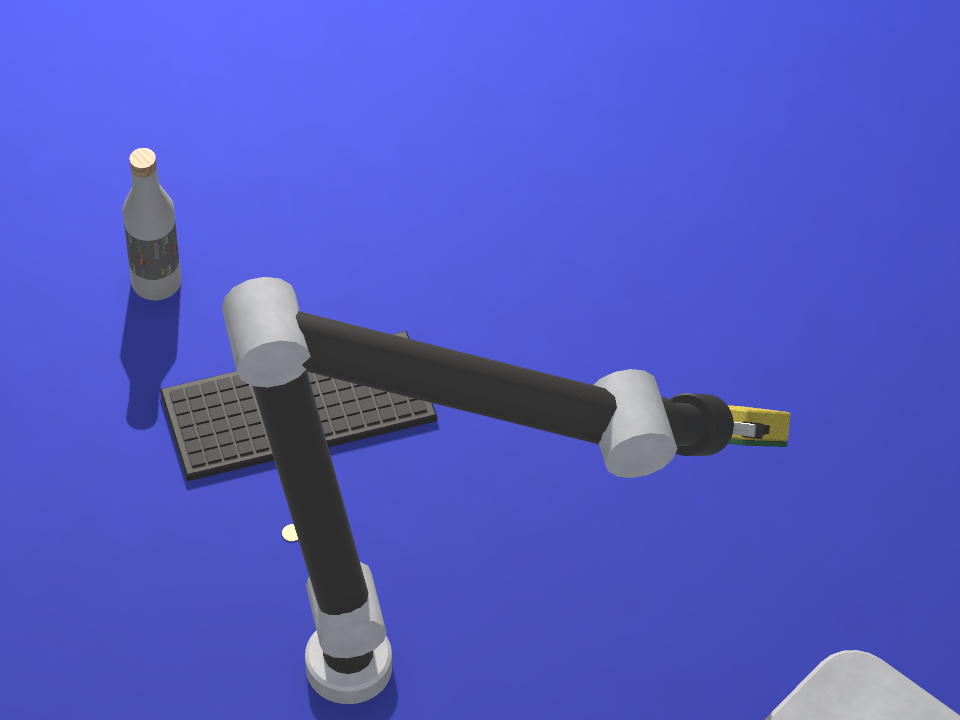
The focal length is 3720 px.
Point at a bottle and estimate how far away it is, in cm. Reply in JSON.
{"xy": [150, 231], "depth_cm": 434.2}
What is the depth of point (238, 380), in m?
4.36
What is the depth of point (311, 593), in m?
4.04
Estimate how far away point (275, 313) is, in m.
3.58
